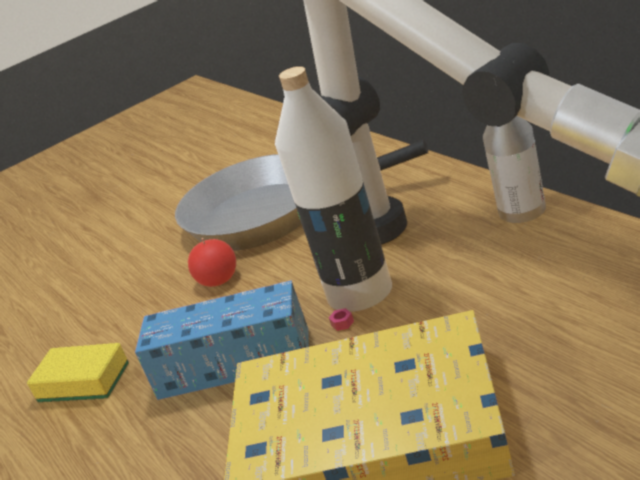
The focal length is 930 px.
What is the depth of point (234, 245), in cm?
138.6
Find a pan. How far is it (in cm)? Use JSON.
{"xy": [254, 201], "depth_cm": 151.3}
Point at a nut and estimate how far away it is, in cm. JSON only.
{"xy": [341, 319], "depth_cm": 115.2}
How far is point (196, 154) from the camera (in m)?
1.754
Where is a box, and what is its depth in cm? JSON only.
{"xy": [372, 409], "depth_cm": 93.2}
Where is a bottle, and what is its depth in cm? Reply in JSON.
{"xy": [515, 171], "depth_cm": 121.1}
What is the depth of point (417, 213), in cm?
134.7
